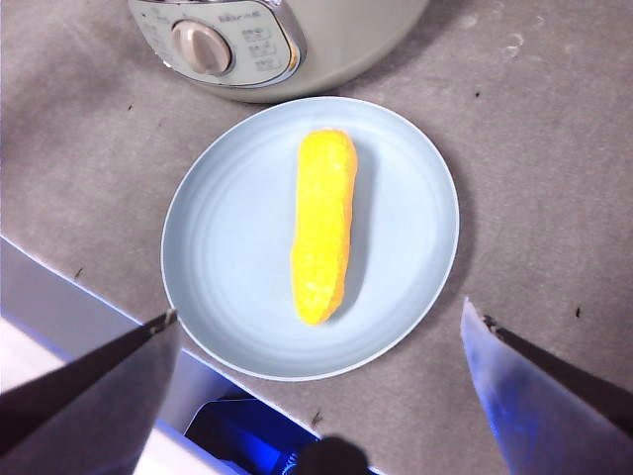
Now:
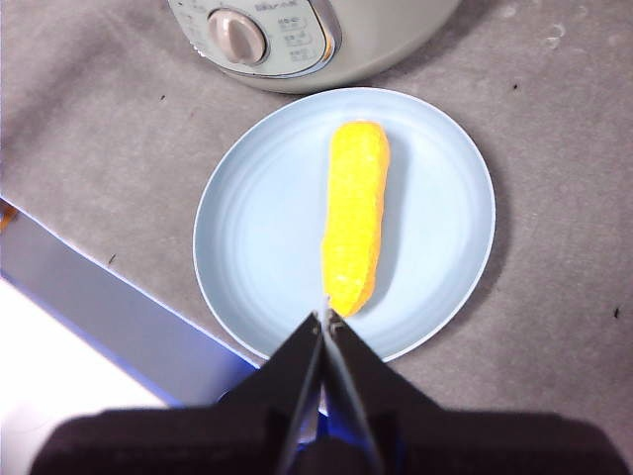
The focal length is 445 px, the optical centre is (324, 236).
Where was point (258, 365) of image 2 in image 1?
[228, 375]
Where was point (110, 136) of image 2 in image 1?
[76, 147]
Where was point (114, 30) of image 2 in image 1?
[79, 40]
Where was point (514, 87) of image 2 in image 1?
[476, 95]
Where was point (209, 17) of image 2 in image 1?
[172, 28]
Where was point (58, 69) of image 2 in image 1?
[23, 80]
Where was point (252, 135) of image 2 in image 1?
[220, 144]
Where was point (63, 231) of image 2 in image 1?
[29, 245]
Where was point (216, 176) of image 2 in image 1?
[184, 186]
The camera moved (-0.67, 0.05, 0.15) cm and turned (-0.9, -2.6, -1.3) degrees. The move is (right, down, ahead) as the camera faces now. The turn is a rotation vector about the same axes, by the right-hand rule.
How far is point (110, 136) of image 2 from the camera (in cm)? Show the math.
Same point in image 1: (76, 147)
Lens distortion: small
With the camera's turn undone = (76, 147) rotated by (0.9, 2.6, 1.3) degrees = (103, 137)
Disparity in x = 103 - 110 = -7 px, too small to triangulate
Estimated depth ≈ 41.2 cm
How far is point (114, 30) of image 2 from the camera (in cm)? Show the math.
Same point in image 1: (79, 40)
Lens distortion: small
With the camera's turn undone = (79, 40) rotated by (0.9, 2.6, 1.3) degrees = (108, 31)
Disparity in x = 108 - 114 = -6 px, too small to triangulate
Estimated depth ≈ 47.3 cm
